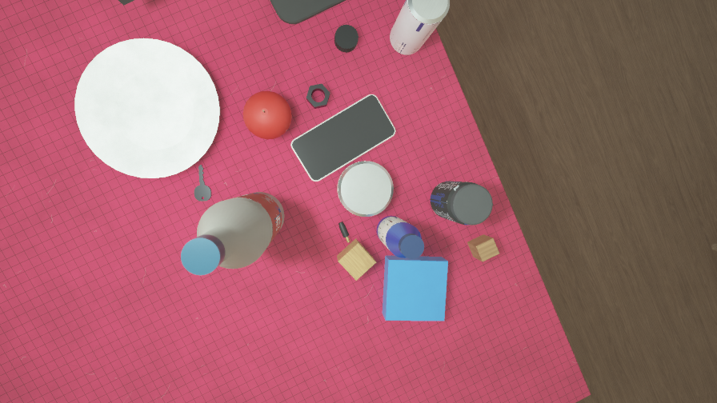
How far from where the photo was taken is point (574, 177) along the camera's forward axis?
150.2 centimetres

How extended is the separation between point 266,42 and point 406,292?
43.8cm

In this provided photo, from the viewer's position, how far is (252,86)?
59.0 cm

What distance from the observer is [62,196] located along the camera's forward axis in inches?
22.59

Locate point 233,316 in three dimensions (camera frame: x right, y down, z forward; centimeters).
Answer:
(-19.8, 18.1, 61.1)

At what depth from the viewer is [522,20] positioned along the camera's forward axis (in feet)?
4.722

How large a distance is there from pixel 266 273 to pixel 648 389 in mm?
1793

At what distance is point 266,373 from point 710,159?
1.871 m

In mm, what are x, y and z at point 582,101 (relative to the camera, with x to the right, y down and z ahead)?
(861, -385, 1484)

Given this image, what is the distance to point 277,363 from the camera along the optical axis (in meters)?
0.623

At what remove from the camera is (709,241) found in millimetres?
1579

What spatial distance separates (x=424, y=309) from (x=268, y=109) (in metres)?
0.379

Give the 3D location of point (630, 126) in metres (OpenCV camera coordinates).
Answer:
(1.061, -0.292, 1.510)

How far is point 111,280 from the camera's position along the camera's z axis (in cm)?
58.9

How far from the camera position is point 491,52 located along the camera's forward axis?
1.436 metres

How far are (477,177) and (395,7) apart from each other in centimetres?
29.7

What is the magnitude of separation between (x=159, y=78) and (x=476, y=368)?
684mm

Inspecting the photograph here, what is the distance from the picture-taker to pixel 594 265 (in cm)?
153.6
